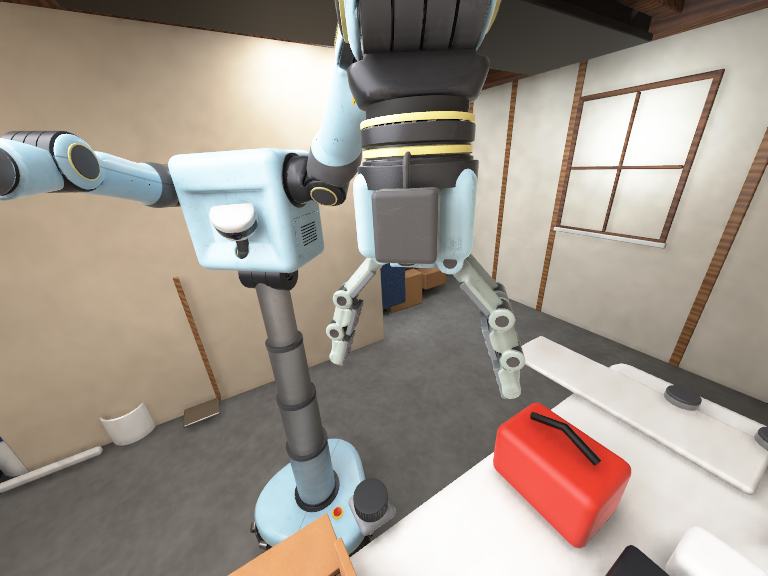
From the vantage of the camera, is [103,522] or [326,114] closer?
[326,114]

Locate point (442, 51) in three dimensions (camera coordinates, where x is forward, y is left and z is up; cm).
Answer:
(13.7, -2.8, 11.2)

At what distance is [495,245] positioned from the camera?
344.1 centimetres

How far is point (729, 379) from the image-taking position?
6.636ft

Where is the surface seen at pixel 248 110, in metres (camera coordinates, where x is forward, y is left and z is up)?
(1.687, 0.791, 1.036)

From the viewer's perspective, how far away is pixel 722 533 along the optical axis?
512 mm

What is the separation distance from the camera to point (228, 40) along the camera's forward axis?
5.071 feet

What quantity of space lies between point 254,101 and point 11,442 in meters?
2.362

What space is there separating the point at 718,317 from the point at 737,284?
0.253 meters

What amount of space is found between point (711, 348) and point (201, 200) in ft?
10.400

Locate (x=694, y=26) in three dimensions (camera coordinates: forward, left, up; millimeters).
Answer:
(1697, -1823, 1536)

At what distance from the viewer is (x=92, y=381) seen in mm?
1718

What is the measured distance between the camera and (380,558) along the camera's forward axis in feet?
1.655

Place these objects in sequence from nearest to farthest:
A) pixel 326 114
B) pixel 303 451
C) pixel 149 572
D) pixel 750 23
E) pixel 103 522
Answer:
pixel 326 114 < pixel 303 451 < pixel 149 572 < pixel 103 522 < pixel 750 23

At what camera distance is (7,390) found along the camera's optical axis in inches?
60.57

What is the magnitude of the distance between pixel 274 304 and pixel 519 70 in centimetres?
250.9

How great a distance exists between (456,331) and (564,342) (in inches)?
37.55

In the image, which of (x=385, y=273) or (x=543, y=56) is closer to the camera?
(x=543, y=56)

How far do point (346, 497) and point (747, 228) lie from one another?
109.62 inches

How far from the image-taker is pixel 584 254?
8.633 ft

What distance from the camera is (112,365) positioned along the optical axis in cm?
174.3

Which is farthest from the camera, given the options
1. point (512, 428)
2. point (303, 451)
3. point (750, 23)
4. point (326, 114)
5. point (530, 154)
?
point (530, 154)

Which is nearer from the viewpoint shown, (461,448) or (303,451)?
(303,451)
